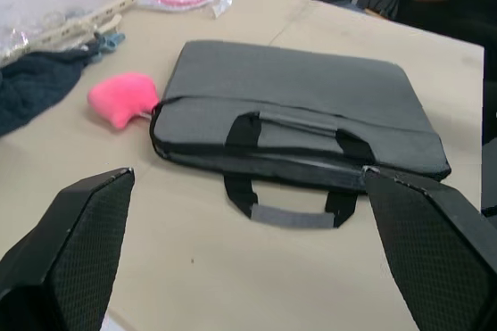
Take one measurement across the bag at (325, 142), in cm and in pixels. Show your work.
Real size ≈ 37.6 cm
Edge pixels: (151, 121), (445, 158)
Apparent size = √((445 − 151)² + (158 − 121)²) = 296 px
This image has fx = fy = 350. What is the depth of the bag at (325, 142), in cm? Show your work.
Distance from the camera = focal length × real size / apparent size = 350 × 37.6 / 296 = 44.5 cm
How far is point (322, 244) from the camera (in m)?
0.388
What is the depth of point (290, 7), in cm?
84.1
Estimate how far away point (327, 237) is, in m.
0.395
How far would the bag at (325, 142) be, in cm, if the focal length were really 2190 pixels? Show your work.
Distance from the camera = focal length × real size / apparent size = 2190 × 37.6 / 296 = 278.2 cm
